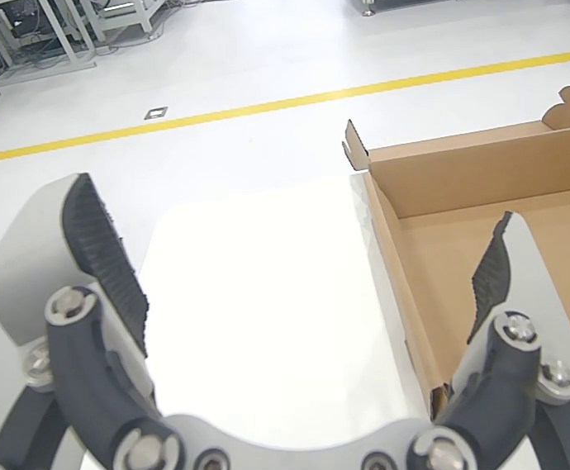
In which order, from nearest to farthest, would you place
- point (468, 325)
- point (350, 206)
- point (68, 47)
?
point (468, 325) → point (350, 206) → point (68, 47)

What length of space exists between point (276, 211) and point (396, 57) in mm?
2121

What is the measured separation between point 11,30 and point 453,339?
4.603m

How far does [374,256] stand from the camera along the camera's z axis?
394 millimetres

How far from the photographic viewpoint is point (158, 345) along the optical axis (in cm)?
36.6

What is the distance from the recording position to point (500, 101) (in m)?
1.726

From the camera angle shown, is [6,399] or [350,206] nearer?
[350,206]

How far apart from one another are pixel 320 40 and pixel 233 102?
0.869 metres

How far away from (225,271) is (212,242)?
0.152 ft

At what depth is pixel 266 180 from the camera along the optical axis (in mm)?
1649

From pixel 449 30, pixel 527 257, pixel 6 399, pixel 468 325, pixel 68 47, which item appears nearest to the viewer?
pixel 527 257

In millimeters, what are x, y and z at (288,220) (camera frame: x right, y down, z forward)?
(4, -16, 444)

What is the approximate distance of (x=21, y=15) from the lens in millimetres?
3336

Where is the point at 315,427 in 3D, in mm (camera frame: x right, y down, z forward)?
(22, 138, 296)

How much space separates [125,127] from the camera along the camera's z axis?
221.4 centimetres

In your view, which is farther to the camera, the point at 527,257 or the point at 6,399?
the point at 6,399

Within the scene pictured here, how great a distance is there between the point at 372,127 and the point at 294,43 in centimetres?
123.6

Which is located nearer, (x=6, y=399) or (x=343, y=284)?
(x=343, y=284)

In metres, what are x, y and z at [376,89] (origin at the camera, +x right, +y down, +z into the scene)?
(0.478, -0.757, 1.992)

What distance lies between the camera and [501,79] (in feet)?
6.037

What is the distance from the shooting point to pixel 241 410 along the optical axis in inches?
12.30

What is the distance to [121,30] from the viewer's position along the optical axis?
3556 mm

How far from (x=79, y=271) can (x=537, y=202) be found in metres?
0.426
